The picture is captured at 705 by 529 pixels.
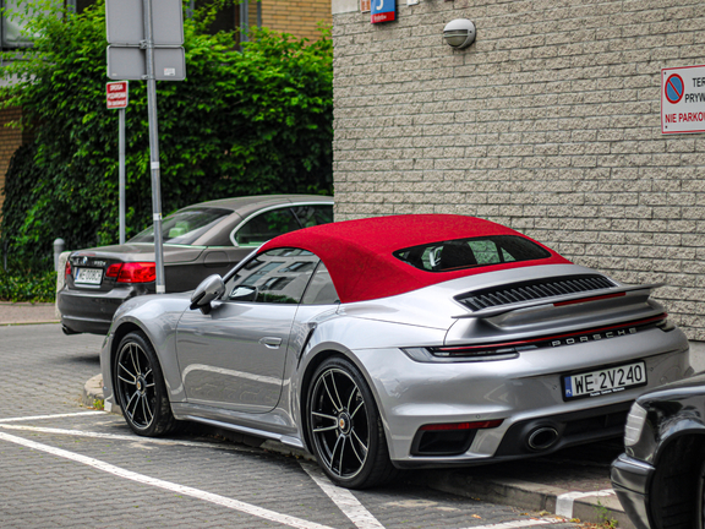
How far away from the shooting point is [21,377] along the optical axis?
10020 mm

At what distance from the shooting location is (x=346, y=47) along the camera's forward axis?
10.7 m

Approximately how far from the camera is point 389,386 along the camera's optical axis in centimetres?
515

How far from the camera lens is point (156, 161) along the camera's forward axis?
849 cm

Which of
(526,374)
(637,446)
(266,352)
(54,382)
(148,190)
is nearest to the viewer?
(637,446)

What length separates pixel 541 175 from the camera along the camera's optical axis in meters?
9.00

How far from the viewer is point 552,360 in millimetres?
5023

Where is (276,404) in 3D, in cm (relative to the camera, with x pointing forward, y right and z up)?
(603, -44, -81)

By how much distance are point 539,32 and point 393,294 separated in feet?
14.1

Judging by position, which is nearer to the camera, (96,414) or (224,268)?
(96,414)

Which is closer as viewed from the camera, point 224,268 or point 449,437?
point 449,437

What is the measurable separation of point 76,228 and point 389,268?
12.9 meters

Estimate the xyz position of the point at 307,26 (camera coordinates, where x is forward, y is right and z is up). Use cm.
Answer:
(2189, -94, 501)

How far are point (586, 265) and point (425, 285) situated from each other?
140 inches

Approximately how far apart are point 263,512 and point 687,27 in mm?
5054

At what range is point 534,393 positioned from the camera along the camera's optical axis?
196 inches

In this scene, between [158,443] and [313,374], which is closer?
[313,374]

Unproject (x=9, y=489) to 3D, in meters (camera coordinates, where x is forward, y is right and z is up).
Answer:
(5.81, -1.92, -1.25)

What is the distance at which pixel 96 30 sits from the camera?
53.7ft

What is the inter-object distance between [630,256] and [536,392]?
371cm

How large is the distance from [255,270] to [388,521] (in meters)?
2.16

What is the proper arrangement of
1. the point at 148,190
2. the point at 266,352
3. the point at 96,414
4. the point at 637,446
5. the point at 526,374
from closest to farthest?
the point at 637,446 → the point at 526,374 → the point at 266,352 → the point at 96,414 → the point at 148,190

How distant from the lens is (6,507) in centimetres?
540
